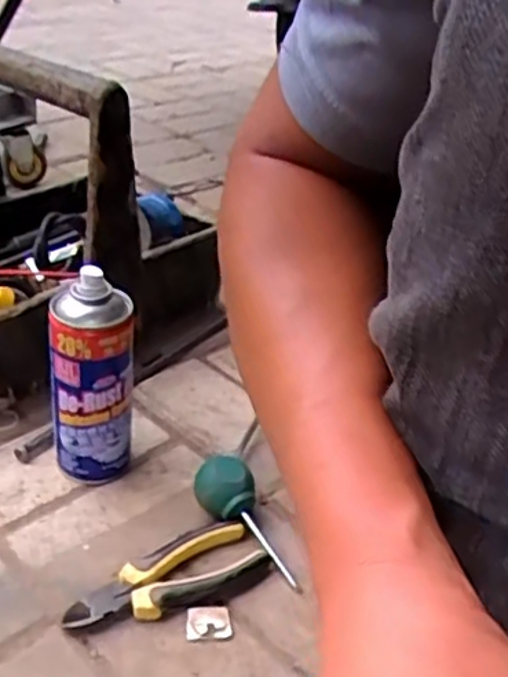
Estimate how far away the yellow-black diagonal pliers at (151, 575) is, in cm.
56.1
